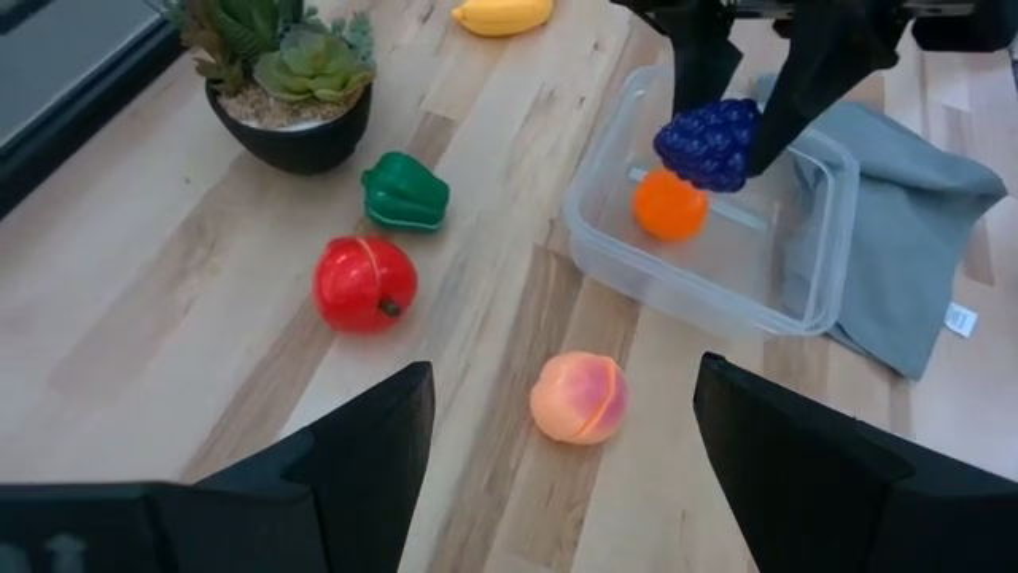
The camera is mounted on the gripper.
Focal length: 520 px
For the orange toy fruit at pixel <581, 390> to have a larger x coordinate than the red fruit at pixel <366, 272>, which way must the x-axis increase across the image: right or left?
right
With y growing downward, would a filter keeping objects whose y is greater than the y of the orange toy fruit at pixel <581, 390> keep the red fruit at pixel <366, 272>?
no
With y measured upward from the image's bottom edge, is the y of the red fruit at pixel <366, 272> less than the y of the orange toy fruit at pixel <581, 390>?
no
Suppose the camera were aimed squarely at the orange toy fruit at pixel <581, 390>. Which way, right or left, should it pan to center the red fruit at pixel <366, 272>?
left
